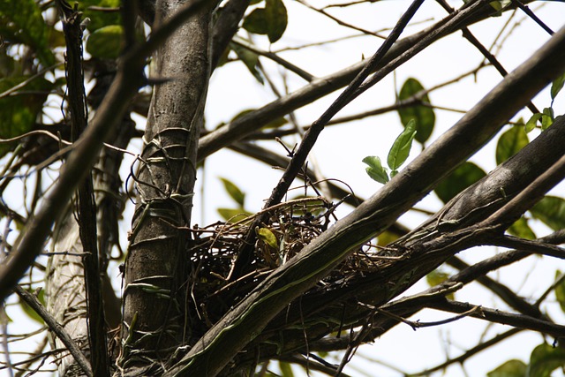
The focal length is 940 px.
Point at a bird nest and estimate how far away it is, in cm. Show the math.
Location: (266, 252)
Opposite edges: (192, 273), (373, 245)
Size in pixels = √((373 - 192)² + (273 - 245)²) = 183 px
Actual size ≈ 18.5 cm
Distance = focal length × actual size / size in pixels = 940 × 18.5 / 183 = 95.0 cm
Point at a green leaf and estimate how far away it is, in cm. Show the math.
Location: (417, 110)
Opposite edges: (407, 79), (426, 139)
Size in pixels = √((426 - 407)² + (139 - 79)²) = 63 px
Actual size ≈ 8.5 cm
Distance = focal length × actual size / size in pixels = 940 × 8.5 / 63 = 126.8 cm
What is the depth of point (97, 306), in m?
0.869
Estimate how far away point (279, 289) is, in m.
0.854
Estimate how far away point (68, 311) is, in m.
1.096
